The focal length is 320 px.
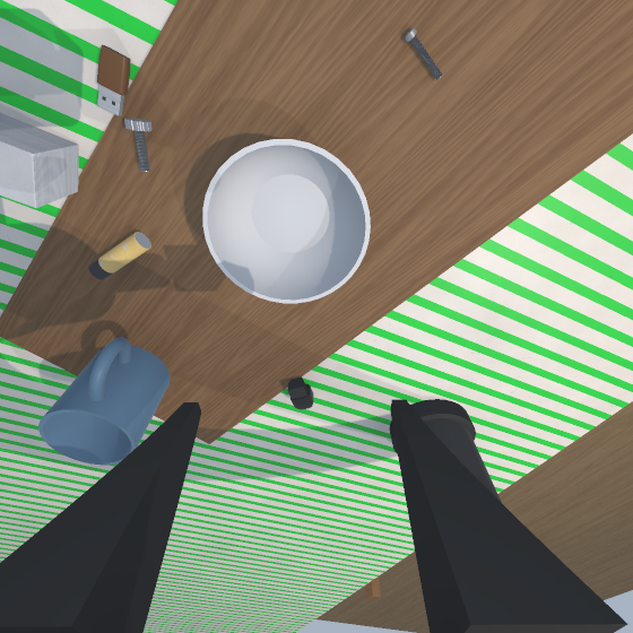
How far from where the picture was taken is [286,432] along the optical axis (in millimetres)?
381

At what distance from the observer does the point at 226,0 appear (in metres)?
0.172

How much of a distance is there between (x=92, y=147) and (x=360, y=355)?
0.857ft

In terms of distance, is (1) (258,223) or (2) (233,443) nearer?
(1) (258,223)

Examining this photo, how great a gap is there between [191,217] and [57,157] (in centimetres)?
8.0

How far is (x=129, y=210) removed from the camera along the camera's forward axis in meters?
0.234

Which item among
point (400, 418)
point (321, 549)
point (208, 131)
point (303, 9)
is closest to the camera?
point (400, 418)

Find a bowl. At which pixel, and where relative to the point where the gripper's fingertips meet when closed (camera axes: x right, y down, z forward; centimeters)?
(286, 220), offset (-1.4, -10.2, 11.2)

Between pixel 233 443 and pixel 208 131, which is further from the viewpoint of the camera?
pixel 233 443

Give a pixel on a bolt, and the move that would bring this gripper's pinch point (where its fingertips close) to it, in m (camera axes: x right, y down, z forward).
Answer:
(140,139), offset (-0.101, -0.143, 0.078)

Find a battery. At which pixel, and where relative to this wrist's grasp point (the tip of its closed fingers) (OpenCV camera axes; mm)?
[120, 256], offset (-136, -78, 116)

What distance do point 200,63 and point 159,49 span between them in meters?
0.023

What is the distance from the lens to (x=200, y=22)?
6.96 inches

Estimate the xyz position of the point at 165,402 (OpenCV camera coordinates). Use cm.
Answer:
(-16.2, 9.3, 34.9)

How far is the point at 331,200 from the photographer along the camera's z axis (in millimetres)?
223

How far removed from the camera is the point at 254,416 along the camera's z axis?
365mm

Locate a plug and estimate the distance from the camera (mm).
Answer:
(300, 393), 317 mm

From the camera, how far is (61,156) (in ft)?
0.649

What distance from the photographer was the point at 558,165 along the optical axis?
0.218 meters

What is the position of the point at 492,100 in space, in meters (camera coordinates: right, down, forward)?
(0.107, -0.131, 0.197)

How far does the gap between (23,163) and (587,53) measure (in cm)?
32.2

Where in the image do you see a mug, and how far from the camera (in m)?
(116, 405), 0.256 m
